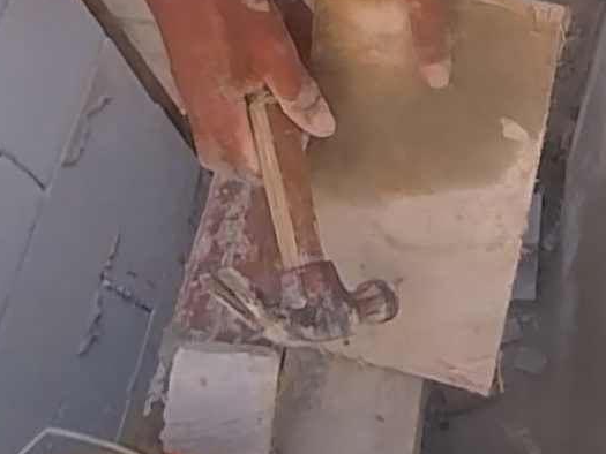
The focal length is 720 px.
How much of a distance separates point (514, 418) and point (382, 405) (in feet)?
6.223

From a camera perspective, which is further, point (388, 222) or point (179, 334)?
point (179, 334)

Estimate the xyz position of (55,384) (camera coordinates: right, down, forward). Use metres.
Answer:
(-0.339, 0.218, 1.107)

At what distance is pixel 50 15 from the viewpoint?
983mm

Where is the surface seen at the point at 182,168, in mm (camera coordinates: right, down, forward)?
(-220, -113, 1421)

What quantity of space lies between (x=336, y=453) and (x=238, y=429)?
0.085 m

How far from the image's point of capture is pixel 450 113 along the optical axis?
1.505 feet

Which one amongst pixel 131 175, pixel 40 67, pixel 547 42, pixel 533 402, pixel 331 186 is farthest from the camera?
pixel 533 402

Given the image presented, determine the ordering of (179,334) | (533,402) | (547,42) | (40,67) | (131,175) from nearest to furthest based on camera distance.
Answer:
(547,42), (179,334), (40,67), (131,175), (533,402)

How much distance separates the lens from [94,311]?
3.900 feet

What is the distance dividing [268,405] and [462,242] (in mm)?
181

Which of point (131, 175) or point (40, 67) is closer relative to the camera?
point (40, 67)

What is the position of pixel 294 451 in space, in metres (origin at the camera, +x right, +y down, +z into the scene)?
(-0.003, 0.170, 0.574)

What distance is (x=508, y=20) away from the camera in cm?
40.8

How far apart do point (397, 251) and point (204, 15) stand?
0.721 ft

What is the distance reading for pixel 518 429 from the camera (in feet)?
7.504

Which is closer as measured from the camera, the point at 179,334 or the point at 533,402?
the point at 179,334

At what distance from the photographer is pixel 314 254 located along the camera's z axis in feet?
1.415

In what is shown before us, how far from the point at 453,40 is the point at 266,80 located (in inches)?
4.53

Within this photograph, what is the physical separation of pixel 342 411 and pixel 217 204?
0.745 ft

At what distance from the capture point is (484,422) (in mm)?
2325

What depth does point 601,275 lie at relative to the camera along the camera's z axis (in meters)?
1.434

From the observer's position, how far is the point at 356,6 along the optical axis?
44.3 centimetres
